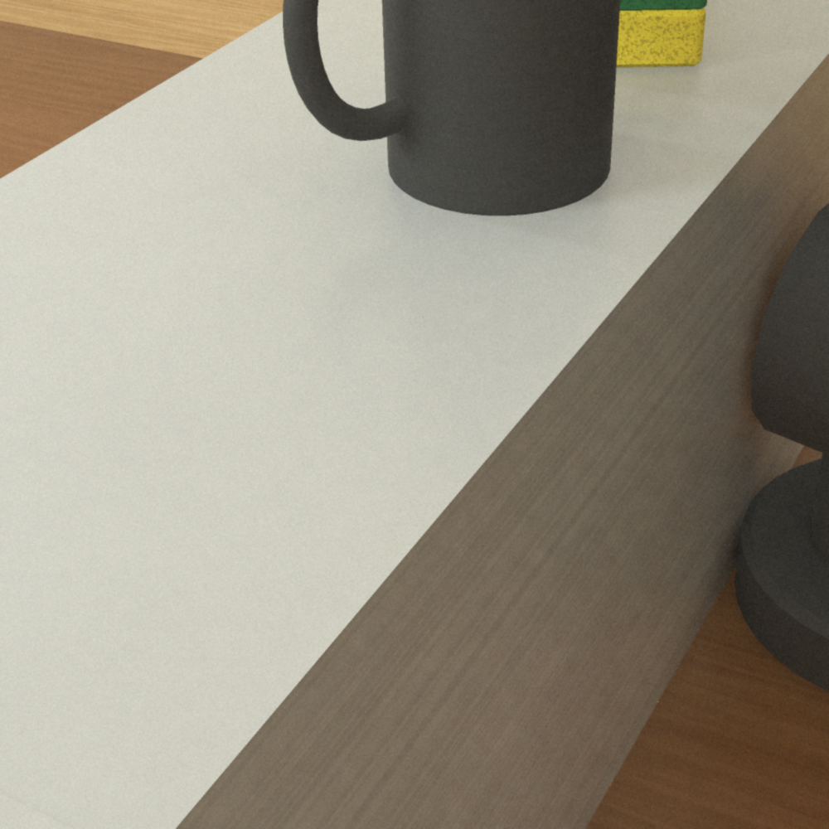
the spot at (738,58) depth value (cm) ... 55.1
the spot at (765,631) z distance from camera (cm) ... 61.3
the spot at (226,311) depth (from camera) (cm) ... 41.3
the spot at (525,345) depth from viewpoint (cm) ... 39.5
the spot at (692,458) range from camera (cm) ... 53.8
the spot at (608,680) camera depth (cm) ... 51.7
spatial distance the spot at (409,128) to the spot at (525,345) (cm) ... 9.5
